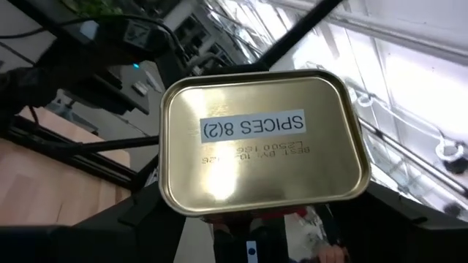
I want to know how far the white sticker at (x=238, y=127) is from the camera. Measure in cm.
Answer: 7.3 cm, roughly.
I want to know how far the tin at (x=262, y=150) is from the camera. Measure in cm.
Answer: 7.1 cm, roughly.
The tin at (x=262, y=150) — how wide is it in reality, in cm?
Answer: Roughly 4.3 cm.
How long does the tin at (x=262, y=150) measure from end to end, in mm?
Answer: Estimated 61 mm.
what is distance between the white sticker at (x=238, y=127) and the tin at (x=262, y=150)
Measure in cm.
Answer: It comes to 1.0 cm.
